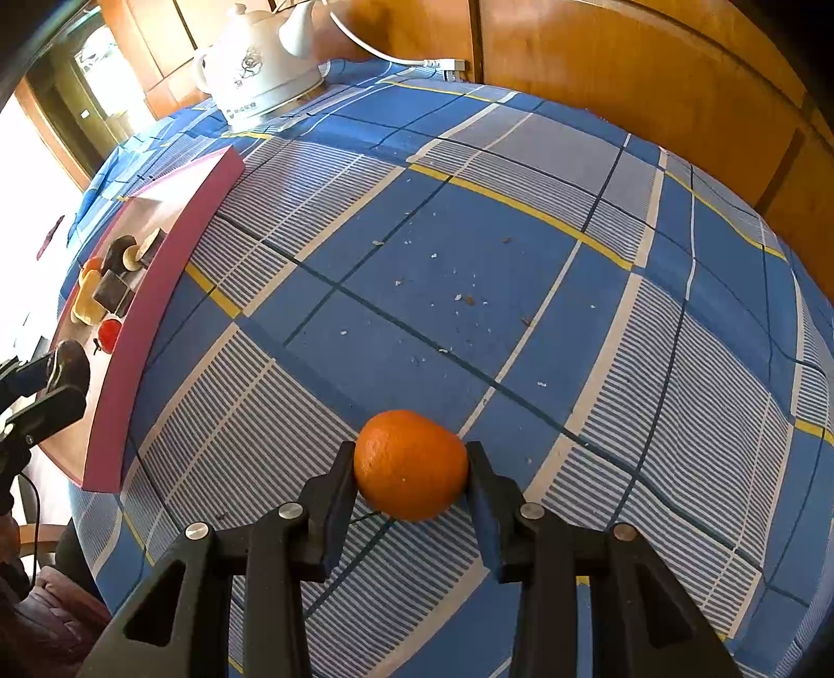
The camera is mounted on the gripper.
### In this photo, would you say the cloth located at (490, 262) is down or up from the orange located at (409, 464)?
Up.

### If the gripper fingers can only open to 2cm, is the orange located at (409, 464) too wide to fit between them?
Yes.

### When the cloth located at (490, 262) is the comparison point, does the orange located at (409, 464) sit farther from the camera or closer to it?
Closer.

